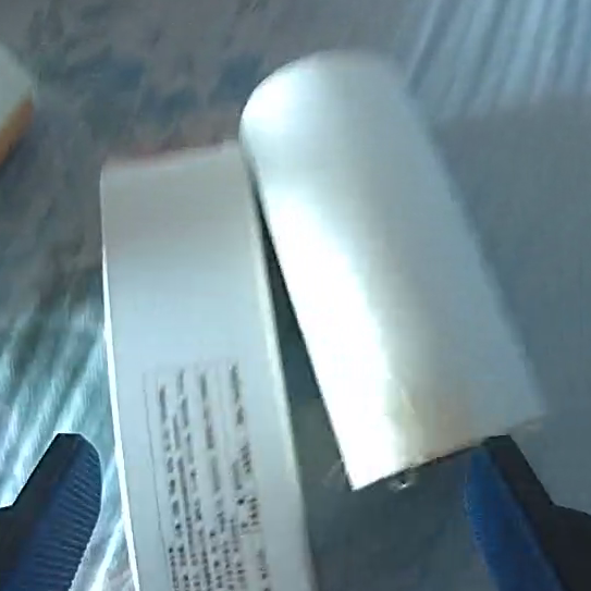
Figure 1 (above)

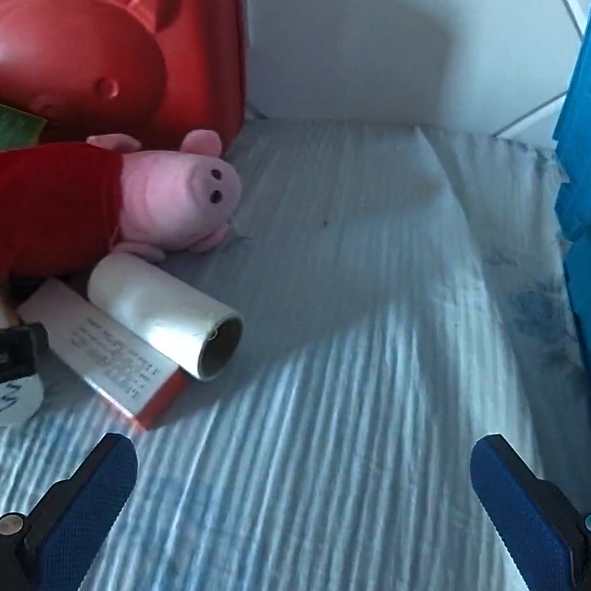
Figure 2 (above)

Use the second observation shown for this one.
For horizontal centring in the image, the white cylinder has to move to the right.
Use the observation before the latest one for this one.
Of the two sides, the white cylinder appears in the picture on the right.
